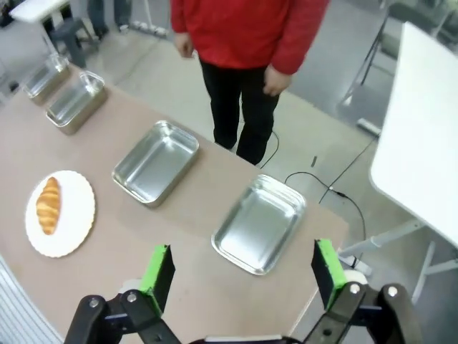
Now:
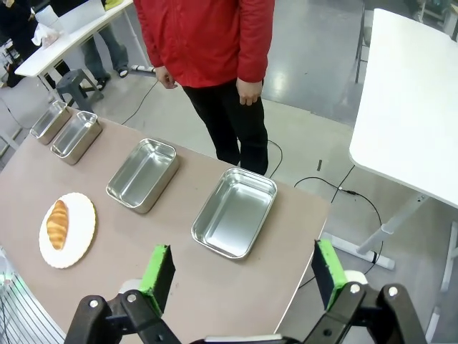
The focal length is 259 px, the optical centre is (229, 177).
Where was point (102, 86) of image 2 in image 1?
[99, 38]
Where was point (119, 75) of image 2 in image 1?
[119, 29]
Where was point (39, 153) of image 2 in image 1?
[30, 115]
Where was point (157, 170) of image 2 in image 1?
[170, 158]
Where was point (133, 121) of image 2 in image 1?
[127, 82]
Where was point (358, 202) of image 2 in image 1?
[345, 205]
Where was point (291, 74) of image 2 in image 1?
hidden
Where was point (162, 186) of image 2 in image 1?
[178, 180]
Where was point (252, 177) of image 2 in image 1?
[279, 187]
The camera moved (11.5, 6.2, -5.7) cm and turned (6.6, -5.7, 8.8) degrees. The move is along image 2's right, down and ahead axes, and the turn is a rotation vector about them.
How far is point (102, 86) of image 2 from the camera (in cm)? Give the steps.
In image 1: (99, 38)
Lens distortion: too large to triangulate
Depth ≈ 254.8 cm
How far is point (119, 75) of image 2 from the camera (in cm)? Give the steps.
In image 1: (119, 29)
Lens distortion: too large to triangulate
Depth ≈ 261.5 cm
